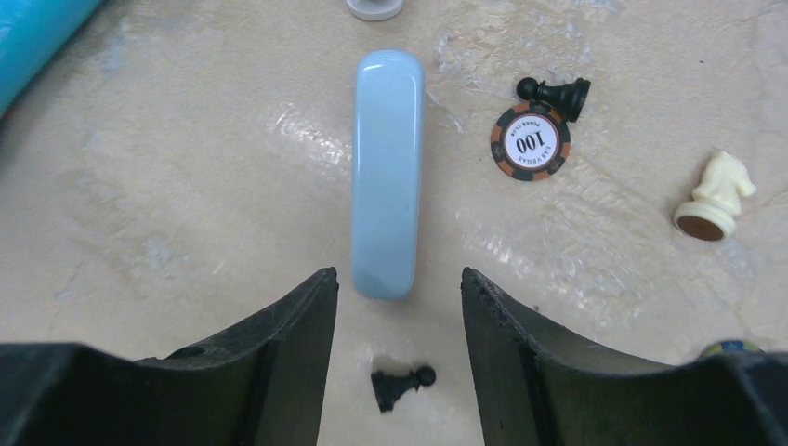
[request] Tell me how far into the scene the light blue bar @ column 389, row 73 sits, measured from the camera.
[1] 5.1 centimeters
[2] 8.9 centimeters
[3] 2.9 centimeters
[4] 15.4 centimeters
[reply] 4
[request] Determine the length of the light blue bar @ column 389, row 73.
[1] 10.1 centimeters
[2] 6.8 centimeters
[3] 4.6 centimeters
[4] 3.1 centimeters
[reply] 1
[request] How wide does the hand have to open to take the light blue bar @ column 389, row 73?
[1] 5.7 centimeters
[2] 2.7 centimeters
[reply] 2
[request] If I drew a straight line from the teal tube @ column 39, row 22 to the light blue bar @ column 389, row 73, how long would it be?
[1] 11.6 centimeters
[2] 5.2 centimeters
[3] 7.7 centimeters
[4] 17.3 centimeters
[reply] 4
